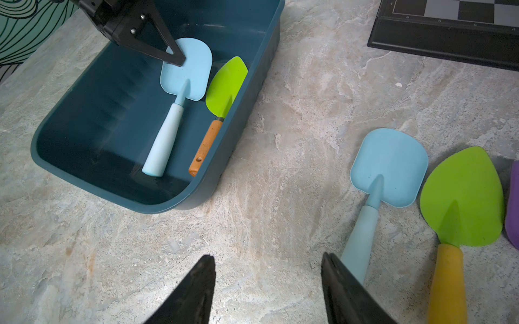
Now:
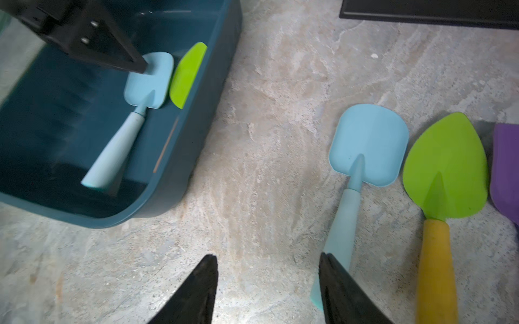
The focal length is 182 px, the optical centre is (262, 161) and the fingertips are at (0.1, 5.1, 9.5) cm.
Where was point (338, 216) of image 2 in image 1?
[355, 230]
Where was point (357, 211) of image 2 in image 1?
[374, 228]
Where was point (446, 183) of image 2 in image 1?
[462, 212]
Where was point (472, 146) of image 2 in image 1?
[490, 180]
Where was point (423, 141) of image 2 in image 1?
[441, 170]
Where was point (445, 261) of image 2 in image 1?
[457, 285]
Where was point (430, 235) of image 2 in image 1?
[443, 258]
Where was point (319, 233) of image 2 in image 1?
[336, 244]
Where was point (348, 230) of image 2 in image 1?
[364, 245]
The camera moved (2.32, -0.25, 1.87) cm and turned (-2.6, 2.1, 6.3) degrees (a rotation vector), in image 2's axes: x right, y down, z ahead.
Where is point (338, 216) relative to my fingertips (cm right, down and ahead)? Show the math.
Same point in image 1: (355, 230)
Lens distortion: small, but non-square pixels can throw off triangulation
Depth by eye ~ 18.3 cm
Right of the camera ~ 7.6 cm
Down from the camera ~ 5.2 cm
Offset = (right, down, depth) - fingertips = (7.6, 5.2, 18.3) - (0.1, 5.1, 9.5) = (7.5, 0.1, 8.8) cm
Would closing now pinch that exact spot? no
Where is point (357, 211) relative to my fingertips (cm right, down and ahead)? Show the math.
Same point in image 1: (374, 228)
Lens distortion: small
With the camera's turn undone = (374, 228) rotated by (2.6, -2.1, -6.3) degrees = (369, 206)
Parallax in x = 369 - 357 = 12 px
Pixels from centre = 369 - 262 = 107 px
Depth = (focal length * move right - pixels from centre * move ahead) / parallax = (182 * 2.32 - 107 * 1.87) / 12 = (422.24 - 200.09) / 12 = 222.15 / 12 = 18.5 cm
Right of the camera ~ 9.6 cm
Down from the camera ~ 4.8 cm
Offset = (right, down, depth) - fingertips = (9.6, 4.8, 18.5) - (0.1, 5.1, 9.5) = (9.5, -0.3, 9.0) cm
Would closing now pinch that exact spot? no
